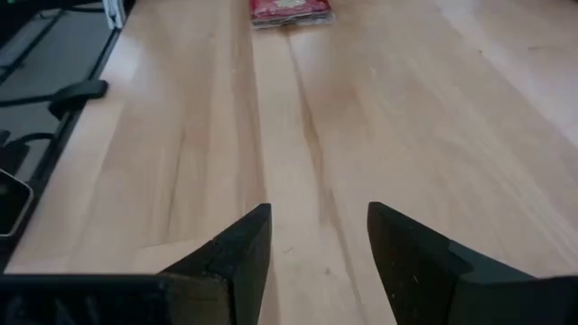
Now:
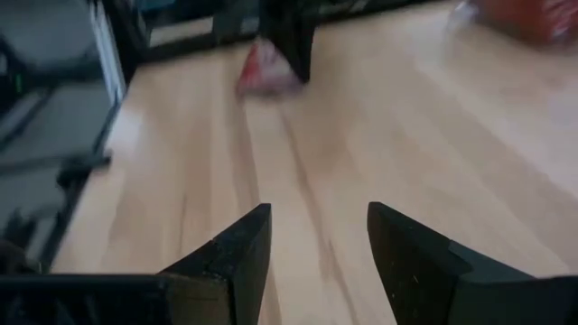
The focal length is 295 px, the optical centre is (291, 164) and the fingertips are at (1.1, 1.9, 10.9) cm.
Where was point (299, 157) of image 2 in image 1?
[306, 98]
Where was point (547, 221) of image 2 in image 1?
[564, 188]
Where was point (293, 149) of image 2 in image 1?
[300, 89]
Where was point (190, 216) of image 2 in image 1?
[187, 154]
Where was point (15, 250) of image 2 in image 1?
[6, 174]
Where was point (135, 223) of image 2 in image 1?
[130, 157]
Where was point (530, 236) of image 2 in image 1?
[544, 202]
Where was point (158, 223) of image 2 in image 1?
[153, 159]
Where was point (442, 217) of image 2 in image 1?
[450, 174]
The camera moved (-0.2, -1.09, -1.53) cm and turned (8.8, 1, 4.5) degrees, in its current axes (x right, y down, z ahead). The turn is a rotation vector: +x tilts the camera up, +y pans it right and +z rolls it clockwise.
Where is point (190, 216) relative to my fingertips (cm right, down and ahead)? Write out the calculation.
Same point in image 1: (187, 154)
Lens distortion: small, but there's too little parallax to triangulate reliably
Depth by eye ≈ 26.2 cm
Right of the camera = (x - centre x) · depth / focal length = (190 - 291) · 26.2 / 295 = -9.0 cm
Down from the camera = (y - centre y) · depth / focal length = (216 - 164) · 26.2 / 295 = 4.6 cm
Offset = (right, down, depth) - fingertips = (-9.0, 4.6, 26.2) - (1.1, 1.9, 10.9) = (-10.1, 2.7, 15.3) cm
Would closing now pinch that exact spot? no
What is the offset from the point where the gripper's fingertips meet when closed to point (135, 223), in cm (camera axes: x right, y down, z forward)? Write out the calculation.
Same point in image 1: (130, 157)
Lens distortion: small
Corrected for the turn = (130, 157) rotated by (-8.8, -1, -4.5) degrees = (123, 216)
Shift in x = 123 - 135 = -12 px
Pixels from centre = 123 - 291 = -168 px
Depth = (focal length · move right - pixels from centre · move ahead) / shift = (295 · (-0.2) - (-168) · (-1.53)) / (-12) = (-59 - 257.04) / (-12) = -316.04 / (-12) = 26.3 cm
Right of the camera = (x - centre x) · depth / focal length = (135 - 291) · 26.3 / 295 = -13.9 cm
Down from the camera = (y - centre y) · depth / focal length = (223 - 164) · 26.3 / 295 = 5.3 cm
Offset = (right, down, depth) - fingertips = (-13.9, 5.3, 26.3) - (1.1, 1.9, 10.9) = (-15.0, 3.4, 15.4) cm
Would closing now pinch that exact spot? no
